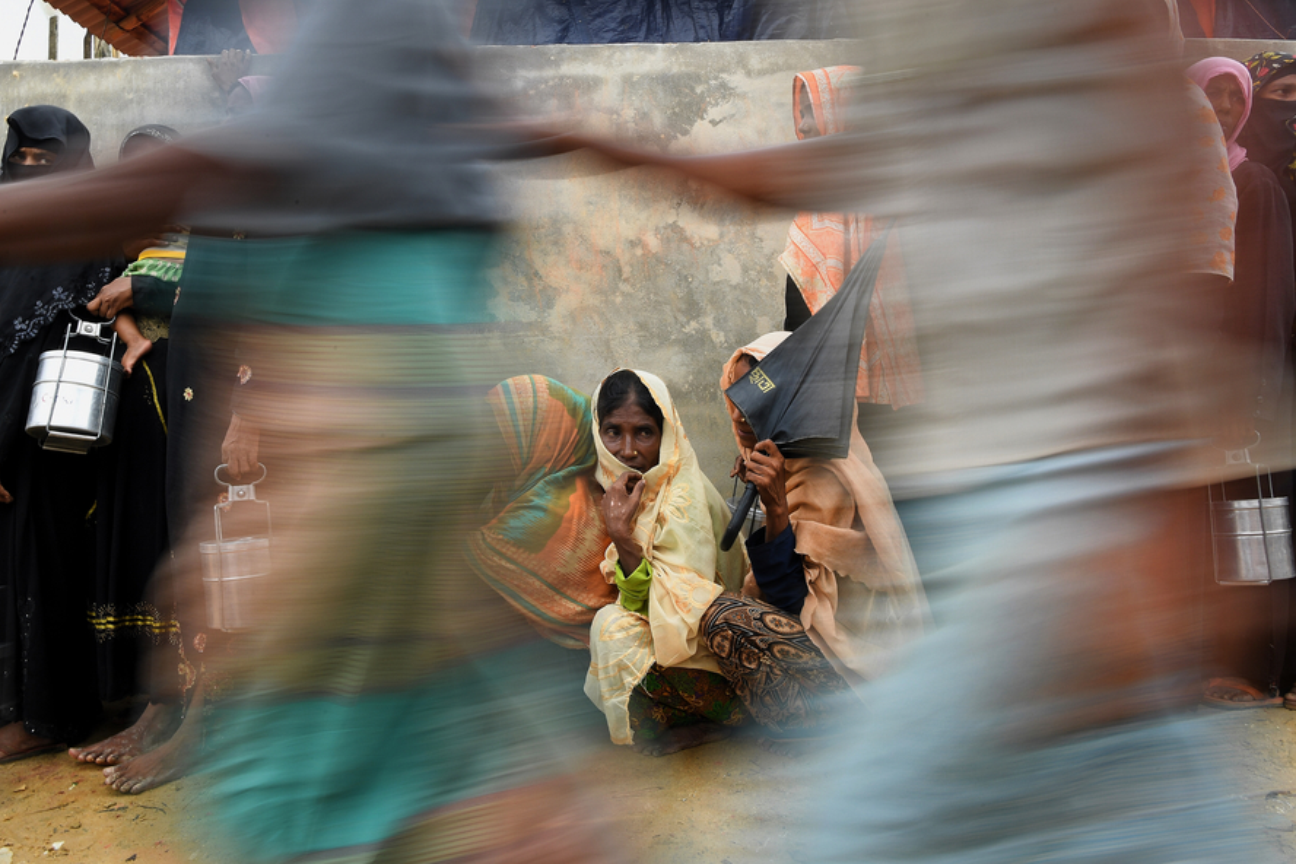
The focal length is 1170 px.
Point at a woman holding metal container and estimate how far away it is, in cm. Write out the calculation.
Position in the image: (25, 475)
Edges: (25, 107), (25, 755)
Size in the image = 755 - 107 = 648 px
Physical size ≈ 144.8 cm
Distance from the camera = focal length * physical size / size in the image = 1170 * 144.8 / 648 = 261.4 cm
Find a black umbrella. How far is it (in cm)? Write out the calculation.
Position in the image: (809, 380)
Edges: (724, 549), (885, 231)
Size in the image = sqrt((885 - 724)^2 + (549 - 231)^2) = 356 px
Physical size ≈ 74.6 cm
Distance from the camera = focal length * physical size / size in the image = 1170 * 74.6 / 356 = 245.2 cm
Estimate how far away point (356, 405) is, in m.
1.18
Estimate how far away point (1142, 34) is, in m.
1.06
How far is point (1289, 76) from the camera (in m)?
2.88
